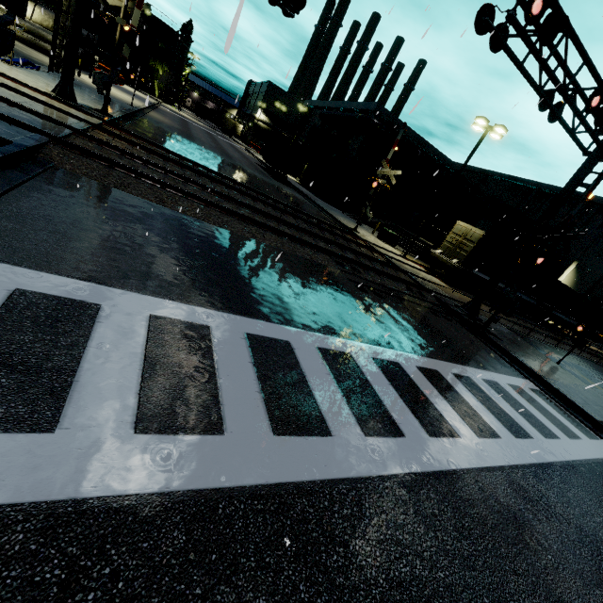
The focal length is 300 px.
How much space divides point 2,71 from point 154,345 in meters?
16.3

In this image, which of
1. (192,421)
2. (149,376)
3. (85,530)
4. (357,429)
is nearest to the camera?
(85,530)

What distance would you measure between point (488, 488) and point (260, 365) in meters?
3.74

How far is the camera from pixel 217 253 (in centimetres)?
707

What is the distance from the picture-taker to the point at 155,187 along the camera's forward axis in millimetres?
8781

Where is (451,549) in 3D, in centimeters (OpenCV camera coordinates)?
(159, 262, 319)

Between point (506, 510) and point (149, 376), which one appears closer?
point (149, 376)

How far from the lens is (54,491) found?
208cm

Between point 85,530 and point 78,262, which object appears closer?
point 85,530

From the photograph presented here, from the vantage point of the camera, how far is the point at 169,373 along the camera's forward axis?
342 cm

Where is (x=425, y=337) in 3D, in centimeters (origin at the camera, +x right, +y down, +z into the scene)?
(375, 110, 912)

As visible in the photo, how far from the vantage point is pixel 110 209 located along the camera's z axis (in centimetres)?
639

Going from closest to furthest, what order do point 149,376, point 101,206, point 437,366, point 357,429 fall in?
point 149,376 → point 357,429 → point 101,206 → point 437,366

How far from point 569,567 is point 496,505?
3.10 ft

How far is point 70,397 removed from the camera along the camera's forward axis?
2678 mm

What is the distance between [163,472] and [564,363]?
73.1ft

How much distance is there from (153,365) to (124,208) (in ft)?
16.3

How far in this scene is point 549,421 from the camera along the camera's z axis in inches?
314

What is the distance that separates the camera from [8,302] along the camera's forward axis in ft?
10.5

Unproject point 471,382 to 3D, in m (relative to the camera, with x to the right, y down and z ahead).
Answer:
(4.33, 2.08, 7.68)

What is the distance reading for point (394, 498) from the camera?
340 cm

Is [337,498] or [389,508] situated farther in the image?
[389,508]

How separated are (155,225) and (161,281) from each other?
98.1 inches
